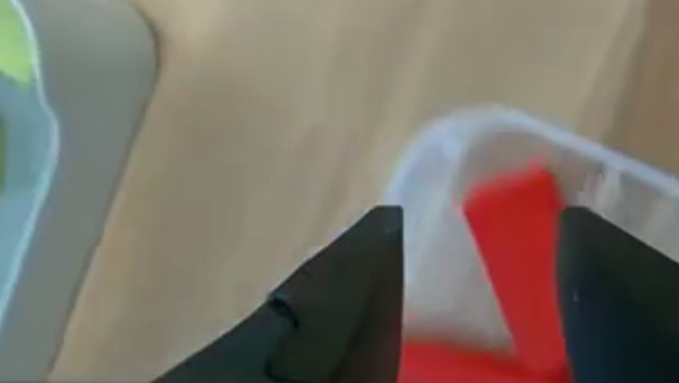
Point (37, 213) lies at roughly 23.9 cm from the camera.
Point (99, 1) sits 25.6 cm from the camera.
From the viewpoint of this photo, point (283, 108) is 27.1 cm away.
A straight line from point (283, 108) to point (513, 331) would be 11.3 cm long.
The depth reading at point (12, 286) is 24.9 cm.
